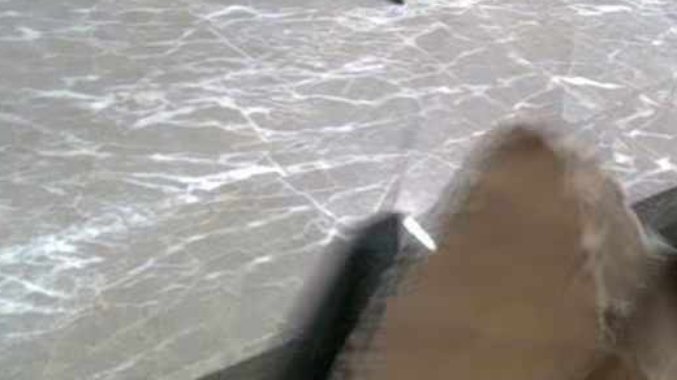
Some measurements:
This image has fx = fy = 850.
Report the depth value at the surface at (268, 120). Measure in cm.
About 44 cm.
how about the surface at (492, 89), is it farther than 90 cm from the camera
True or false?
False.
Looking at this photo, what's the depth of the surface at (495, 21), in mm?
About 594 mm from the camera.
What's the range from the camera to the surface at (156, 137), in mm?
Approximately 413 mm.
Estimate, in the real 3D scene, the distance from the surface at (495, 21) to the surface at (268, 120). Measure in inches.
Just about 9 in.
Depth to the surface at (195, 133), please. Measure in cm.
It's 42 cm away.
